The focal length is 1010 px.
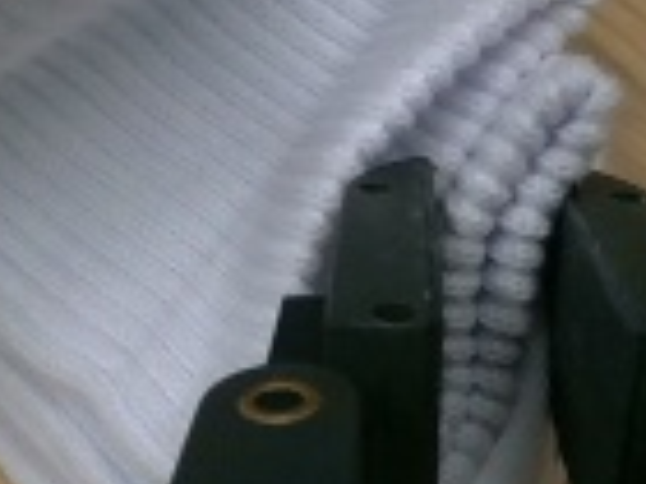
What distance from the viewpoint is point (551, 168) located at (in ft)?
0.339

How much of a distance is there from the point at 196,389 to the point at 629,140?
0.066 metres

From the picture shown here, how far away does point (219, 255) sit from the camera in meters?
0.102

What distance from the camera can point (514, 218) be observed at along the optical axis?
10.0 cm

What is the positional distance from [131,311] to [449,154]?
0.036 m

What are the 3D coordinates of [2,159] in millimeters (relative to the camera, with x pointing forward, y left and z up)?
(122, 38, 10)

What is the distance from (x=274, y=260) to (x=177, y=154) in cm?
2.0

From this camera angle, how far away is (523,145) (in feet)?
0.335

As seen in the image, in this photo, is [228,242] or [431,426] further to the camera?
[228,242]

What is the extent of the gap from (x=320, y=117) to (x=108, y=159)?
0.024 metres

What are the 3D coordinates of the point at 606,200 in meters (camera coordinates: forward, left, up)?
(0.095, -0.028, 0.004)

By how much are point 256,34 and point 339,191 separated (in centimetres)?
2.7

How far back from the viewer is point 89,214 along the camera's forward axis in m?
0.109

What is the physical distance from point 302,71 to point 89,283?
0.032 meters

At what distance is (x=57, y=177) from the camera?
0.113 meters

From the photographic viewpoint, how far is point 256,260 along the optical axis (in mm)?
99

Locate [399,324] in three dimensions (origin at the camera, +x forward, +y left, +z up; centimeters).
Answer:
(7.4, -0.6, -0.6)

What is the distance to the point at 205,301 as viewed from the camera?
0.330 ft

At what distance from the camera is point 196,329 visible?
100mm
